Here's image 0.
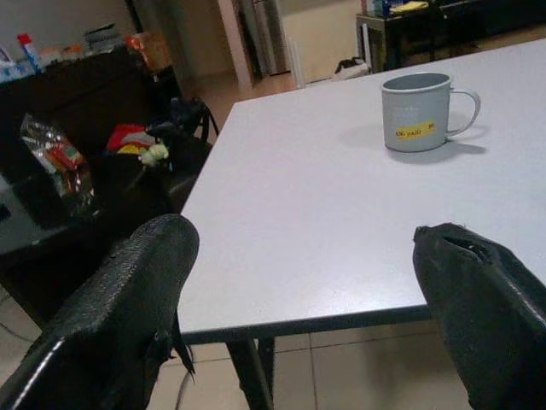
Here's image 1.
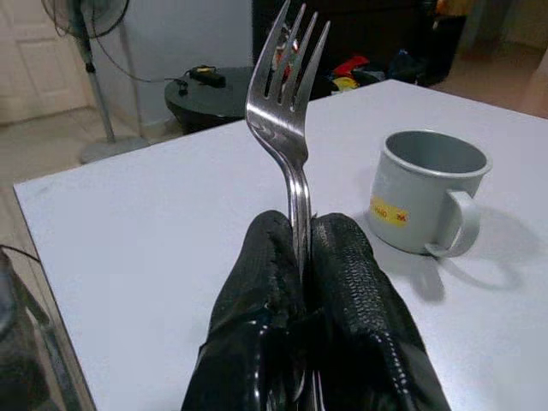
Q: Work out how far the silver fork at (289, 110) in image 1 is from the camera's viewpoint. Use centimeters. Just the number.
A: 12.5
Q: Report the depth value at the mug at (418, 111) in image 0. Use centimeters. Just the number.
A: 39.4
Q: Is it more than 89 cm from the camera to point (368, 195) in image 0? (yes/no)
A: No.
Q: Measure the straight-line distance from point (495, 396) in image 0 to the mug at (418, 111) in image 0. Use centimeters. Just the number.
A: 37.7
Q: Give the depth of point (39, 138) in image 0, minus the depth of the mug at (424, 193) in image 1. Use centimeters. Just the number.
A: 104.1
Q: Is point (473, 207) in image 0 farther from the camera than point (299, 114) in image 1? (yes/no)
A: Yes.
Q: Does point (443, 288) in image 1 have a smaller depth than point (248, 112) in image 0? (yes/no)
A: Yes.
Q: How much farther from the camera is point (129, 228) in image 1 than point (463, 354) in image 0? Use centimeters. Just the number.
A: 25.8
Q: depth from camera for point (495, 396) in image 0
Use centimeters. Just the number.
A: 6.7
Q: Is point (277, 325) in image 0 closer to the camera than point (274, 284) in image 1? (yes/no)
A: No.
